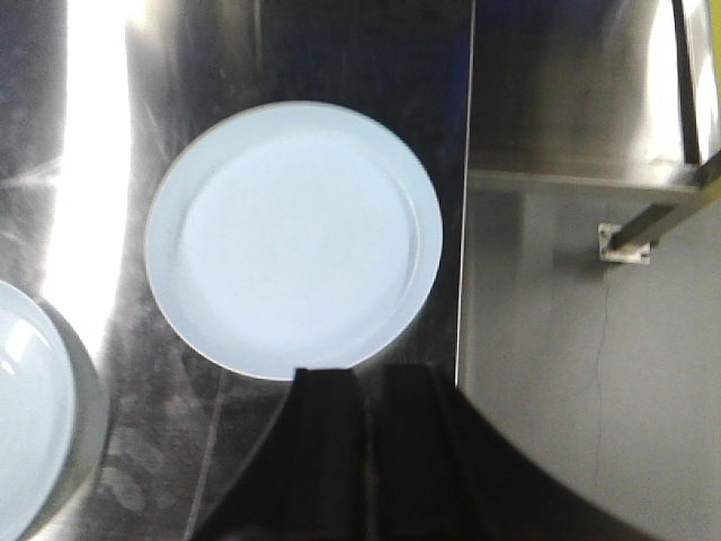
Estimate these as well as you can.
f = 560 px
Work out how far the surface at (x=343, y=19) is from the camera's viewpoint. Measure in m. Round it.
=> 0.42
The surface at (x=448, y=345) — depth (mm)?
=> 342
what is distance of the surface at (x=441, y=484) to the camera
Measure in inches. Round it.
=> 3
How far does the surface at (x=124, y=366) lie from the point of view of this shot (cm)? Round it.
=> 34
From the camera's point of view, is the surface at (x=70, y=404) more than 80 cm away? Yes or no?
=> no
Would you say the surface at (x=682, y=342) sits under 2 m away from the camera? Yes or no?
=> yes
